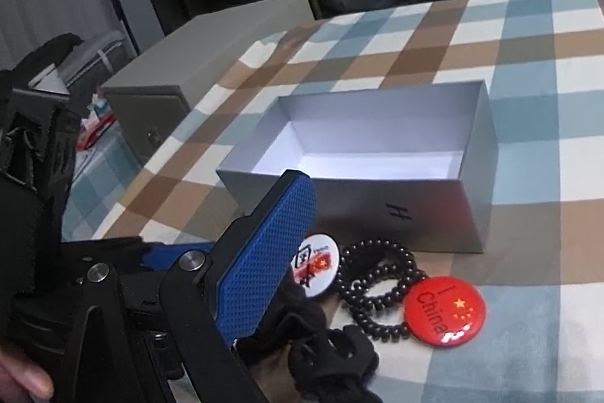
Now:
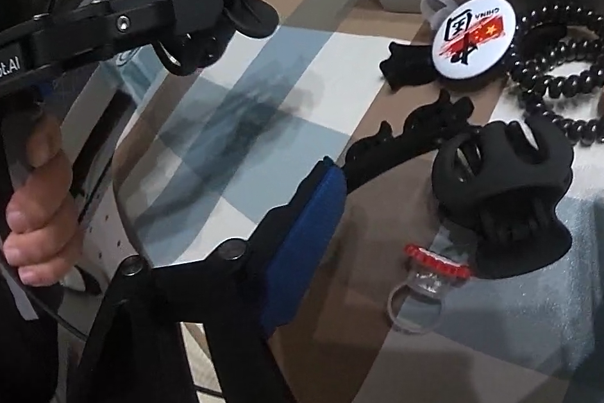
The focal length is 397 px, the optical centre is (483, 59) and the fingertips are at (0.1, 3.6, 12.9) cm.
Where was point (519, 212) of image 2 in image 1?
[339, 386]
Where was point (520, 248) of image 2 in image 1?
out of view
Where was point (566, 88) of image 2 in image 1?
[375, 305]
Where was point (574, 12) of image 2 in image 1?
[384, 244]
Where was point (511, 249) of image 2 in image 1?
out of view
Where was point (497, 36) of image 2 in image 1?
[327, 268]
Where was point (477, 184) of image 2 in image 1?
[312, 371]
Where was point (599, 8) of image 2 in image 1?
[403, 240]
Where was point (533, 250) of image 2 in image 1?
out of view
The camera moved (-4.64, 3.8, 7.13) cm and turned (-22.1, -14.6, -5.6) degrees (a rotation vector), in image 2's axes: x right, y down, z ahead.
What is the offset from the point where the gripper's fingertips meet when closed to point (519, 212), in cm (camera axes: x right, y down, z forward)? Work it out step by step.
Same point in image 1: (339, 386)
Lens distortion: too large to triangulate
Depth by eye ≈ 11.0 cm
Right of the camera ≈ 1.0 cm
Down from the camera ≈ 4.5 cm
Offset = (right, down, depth) − fingertips = (1.0, 4.5, 11.0) − (0.1, 3.6, 12.9) = (0.9, 0.9, -1.9) cm
Between the fingers? yes
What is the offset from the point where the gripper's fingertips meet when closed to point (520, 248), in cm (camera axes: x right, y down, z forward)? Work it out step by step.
Same point in image 1: out of view, so can't triangulate
Depth by eye ≈ 11.3 cm
Right of the camera ≈ 1.2 cm
Down from the camera ≈ 5.9 cm
Offset = (right, down, depth) − fingertips = (1.2, 5.9, 11.3) − (0.1, 3.6, 12.9) = (1.1, 2.3, -1.6) cm
Between the fingers? maybe
